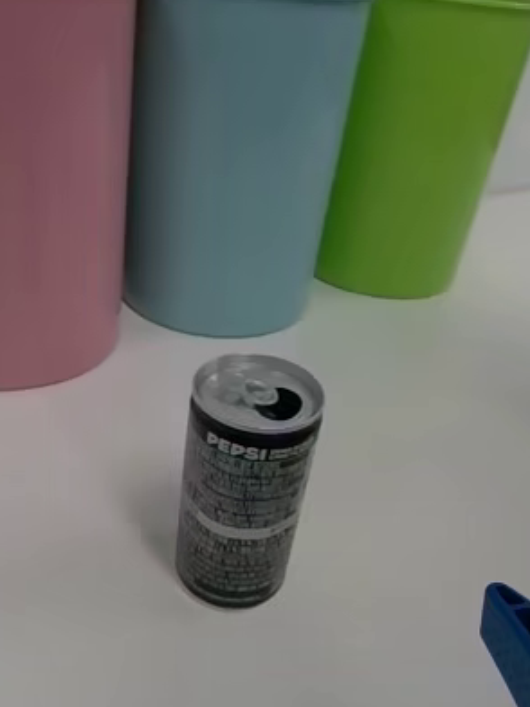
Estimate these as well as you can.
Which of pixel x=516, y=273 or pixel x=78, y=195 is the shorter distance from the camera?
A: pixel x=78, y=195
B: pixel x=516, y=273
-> A
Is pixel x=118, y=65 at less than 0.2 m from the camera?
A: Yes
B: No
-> B
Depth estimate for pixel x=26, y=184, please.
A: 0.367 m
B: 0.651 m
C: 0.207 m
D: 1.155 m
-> A
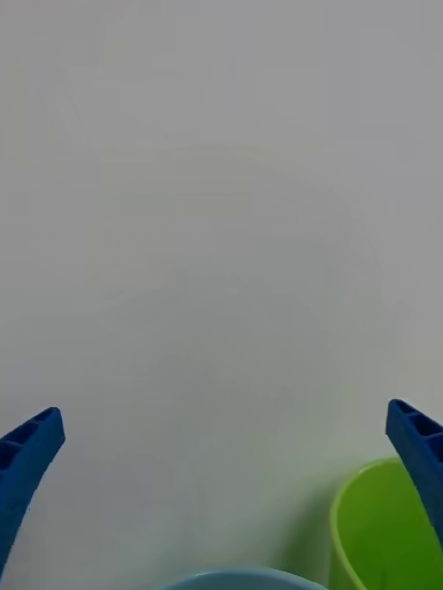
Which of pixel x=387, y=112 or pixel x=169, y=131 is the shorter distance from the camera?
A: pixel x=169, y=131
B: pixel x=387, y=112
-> A
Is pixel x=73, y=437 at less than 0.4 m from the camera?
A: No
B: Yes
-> B
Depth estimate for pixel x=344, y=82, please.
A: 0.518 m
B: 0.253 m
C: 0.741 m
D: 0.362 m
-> B
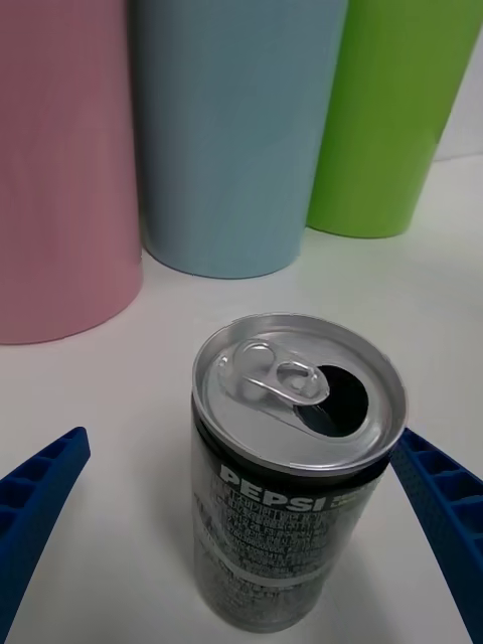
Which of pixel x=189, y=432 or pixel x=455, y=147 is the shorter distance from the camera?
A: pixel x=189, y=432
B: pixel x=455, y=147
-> A
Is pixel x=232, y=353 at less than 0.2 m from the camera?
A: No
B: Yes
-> B
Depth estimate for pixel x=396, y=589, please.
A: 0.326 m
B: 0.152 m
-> B
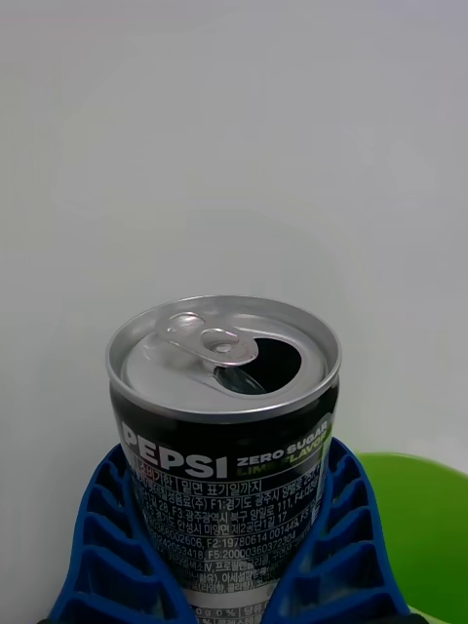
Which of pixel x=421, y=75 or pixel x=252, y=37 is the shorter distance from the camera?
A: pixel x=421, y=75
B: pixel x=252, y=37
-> B
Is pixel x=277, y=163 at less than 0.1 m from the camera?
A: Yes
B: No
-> B
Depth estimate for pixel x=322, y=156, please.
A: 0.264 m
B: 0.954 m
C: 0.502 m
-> A
